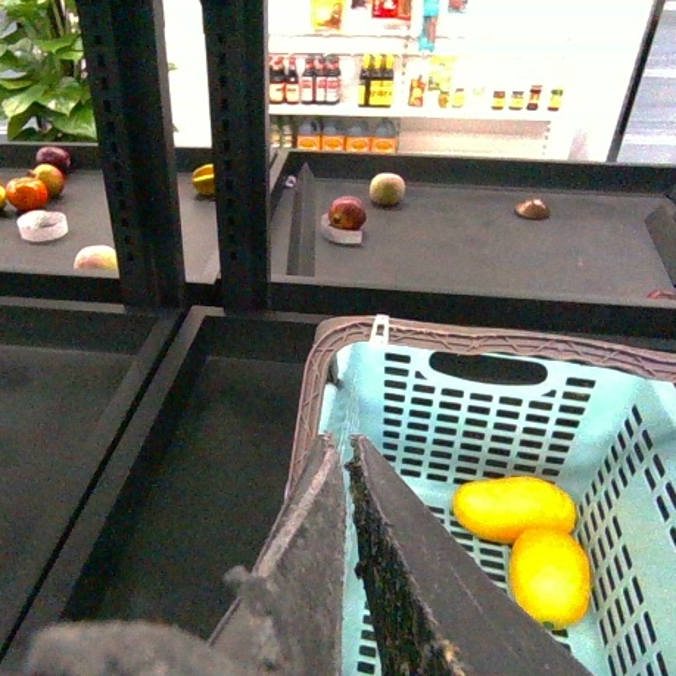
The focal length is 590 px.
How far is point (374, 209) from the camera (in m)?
1.384
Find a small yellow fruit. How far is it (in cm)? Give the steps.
Location: (551, 573)
Opposite edges: (510, 579), (589, 579)
Apparent span = 589 - 510 = 79 px
True span ≈ 6.1 cm
Distance = focal length * true span / apparent span = 590 * 6.1 / 79 = 45.6 cm
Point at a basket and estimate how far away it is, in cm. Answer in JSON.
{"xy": [662, 495], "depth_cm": 42.3}
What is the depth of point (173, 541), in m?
0.572
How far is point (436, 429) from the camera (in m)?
0.574
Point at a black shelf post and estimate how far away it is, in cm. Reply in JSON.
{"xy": [120, 2], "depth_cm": 66.6}
